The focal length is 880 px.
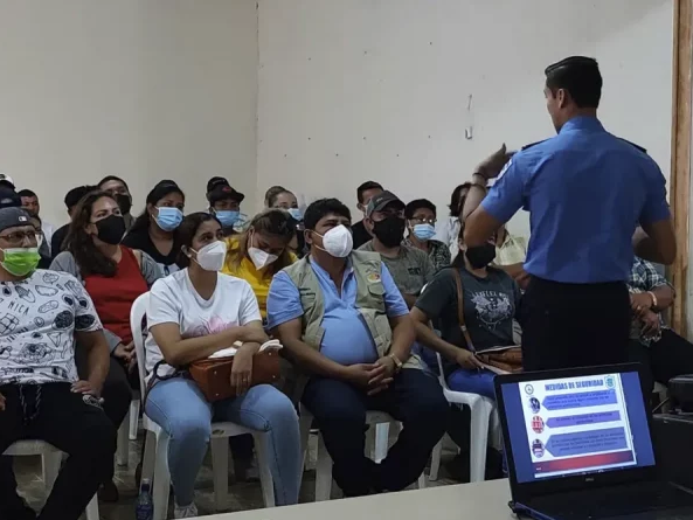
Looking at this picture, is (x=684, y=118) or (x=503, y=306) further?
(x=684, y=118)

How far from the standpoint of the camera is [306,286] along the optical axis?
3.24 m

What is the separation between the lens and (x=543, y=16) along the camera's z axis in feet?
16.0

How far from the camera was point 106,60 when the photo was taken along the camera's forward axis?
6.56 m

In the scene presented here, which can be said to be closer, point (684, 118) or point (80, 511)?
point (80, 511)

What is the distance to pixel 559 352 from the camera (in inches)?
90.1

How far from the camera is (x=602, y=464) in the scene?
1449 millimetres

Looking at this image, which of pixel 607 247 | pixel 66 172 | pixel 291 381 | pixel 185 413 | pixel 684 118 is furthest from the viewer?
pixel 66 172

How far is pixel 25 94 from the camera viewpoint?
6219 millimetres

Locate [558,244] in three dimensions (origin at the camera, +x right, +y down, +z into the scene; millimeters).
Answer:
(548, -39, 2290)

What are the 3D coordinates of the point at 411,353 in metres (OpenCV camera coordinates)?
(0.25, 0.35, 3.33)

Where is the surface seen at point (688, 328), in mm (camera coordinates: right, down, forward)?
(1692, 341, 4379)

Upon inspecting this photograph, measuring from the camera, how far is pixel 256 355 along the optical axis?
299cm

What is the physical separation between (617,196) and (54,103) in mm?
5045

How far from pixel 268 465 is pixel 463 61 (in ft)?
10.8

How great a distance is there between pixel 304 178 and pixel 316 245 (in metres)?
3.69

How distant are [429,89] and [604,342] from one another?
366 cm

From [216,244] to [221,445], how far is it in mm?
732

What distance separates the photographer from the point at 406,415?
305 cm

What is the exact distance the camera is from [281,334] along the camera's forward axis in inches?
125

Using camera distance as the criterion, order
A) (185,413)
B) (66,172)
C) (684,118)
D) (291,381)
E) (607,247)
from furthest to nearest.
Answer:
(66,172) → (684,118) → (291,381) → (185,413) → (607,247)

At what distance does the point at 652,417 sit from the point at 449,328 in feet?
6.85
